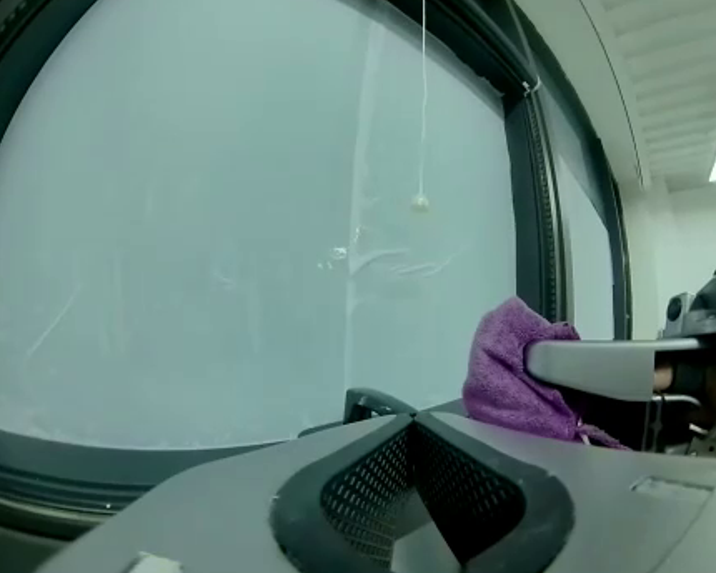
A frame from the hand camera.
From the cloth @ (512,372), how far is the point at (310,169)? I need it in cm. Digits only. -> 26.6
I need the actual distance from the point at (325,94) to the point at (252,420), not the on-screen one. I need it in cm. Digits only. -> 37.1
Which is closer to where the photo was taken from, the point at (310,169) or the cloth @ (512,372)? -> cloth @ (512,372)
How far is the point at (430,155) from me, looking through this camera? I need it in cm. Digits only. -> 35.1
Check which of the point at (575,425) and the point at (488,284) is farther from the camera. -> point at (488,284)
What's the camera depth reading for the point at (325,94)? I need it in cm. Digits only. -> 26.9
